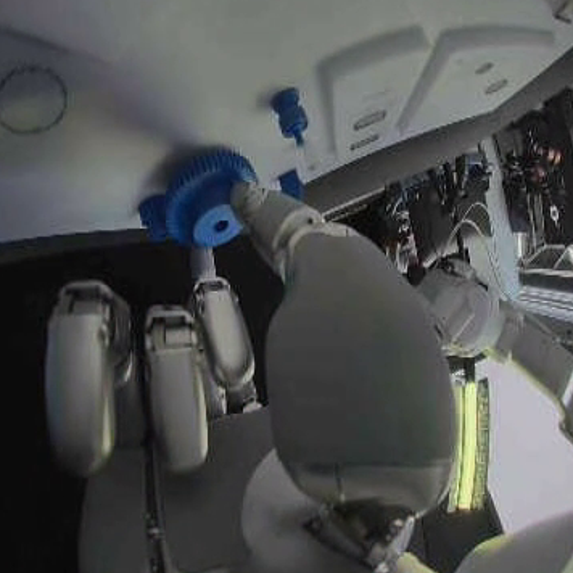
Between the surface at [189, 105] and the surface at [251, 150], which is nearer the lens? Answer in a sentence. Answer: The nearer one is the surface at [189, 105].
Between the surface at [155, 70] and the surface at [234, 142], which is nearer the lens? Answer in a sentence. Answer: The nearer one is the surface at [155, 70].
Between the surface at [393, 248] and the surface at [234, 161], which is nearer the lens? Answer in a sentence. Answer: The nearer one is the surface at [234, 161].
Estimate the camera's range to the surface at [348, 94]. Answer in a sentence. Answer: The camera is 3.8 inches from the surface at [348, 94].
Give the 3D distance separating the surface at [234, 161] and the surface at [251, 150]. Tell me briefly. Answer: Around 0.9 inches, point to point.
